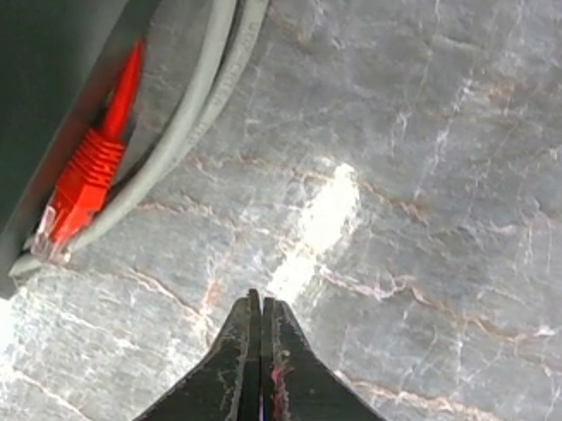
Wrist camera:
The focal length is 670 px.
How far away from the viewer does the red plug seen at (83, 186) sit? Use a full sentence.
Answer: The distance from the camera to the red plug seen at (83, 186) is 19.6 centimetres.
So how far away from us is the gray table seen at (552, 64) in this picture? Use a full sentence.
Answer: The photo places the gray table seen at (552, 64) at a depth of 18.0 centimetres.
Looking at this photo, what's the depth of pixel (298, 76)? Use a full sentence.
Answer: Judging by eye, pixel (298, 76) is 19.2 centimetres from the camera.
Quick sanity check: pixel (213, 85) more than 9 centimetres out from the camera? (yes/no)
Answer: Yes
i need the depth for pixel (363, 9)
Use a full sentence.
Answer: The camera is separated from pixel (363, 9) by 18.2 centimetres.
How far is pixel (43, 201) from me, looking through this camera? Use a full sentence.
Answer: Pixel (43, 201) sits 19.9 centimetres from the camera.
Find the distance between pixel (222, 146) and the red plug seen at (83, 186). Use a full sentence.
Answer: Going straight from pixel (222, 146) to the red plug seen at (83, 186) covers 4.3 centimetres.
